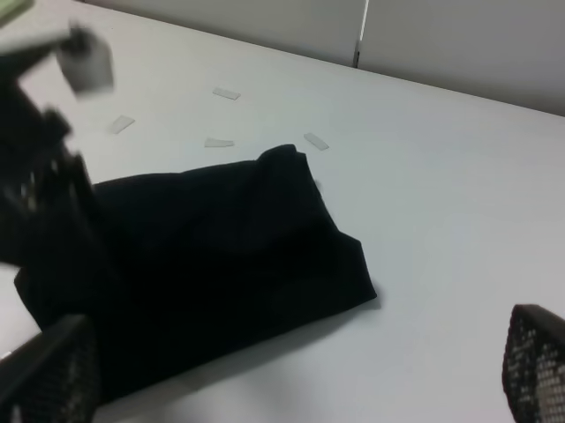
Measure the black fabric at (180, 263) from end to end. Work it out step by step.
Physical span ≈ 24.9 cm
Endpoints: (35, 319), (324, 208)
Span in pixels = √((324 - 35)² + (319 - 208)²) = 310 px
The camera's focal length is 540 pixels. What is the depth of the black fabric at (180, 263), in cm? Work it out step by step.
Depth = focal length × physical span / span in pixels = 540 × 24.9 / 310 = 43.4 cm
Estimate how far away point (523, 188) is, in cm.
55.0
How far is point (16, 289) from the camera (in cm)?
42.3
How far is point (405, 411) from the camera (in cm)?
38.5
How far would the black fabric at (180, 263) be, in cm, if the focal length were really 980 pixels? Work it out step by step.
Depth = focal length × physical span / span in pixels = 980 × 24.9 / 310 = 78.7 cm
